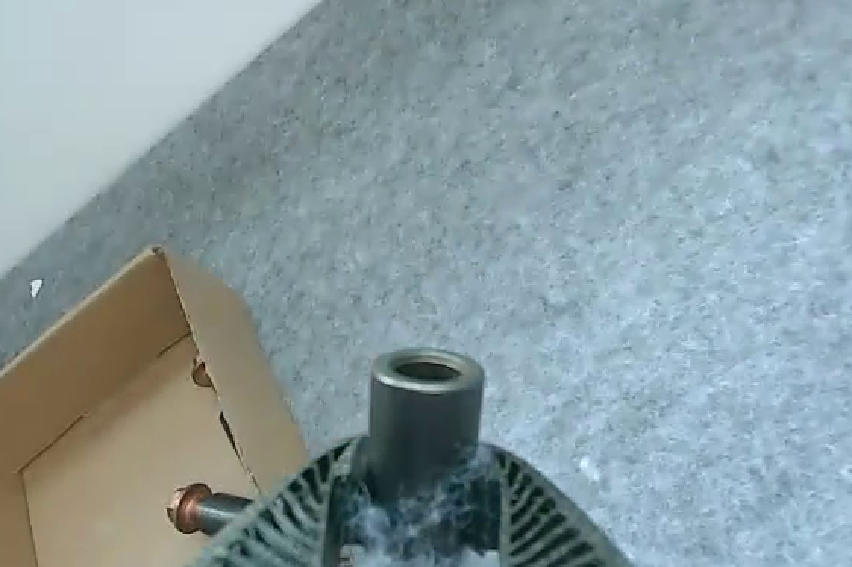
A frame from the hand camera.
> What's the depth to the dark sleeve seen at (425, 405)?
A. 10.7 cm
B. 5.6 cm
A. 10.7 cm
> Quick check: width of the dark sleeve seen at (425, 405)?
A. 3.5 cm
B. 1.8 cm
B. 1.8 cm
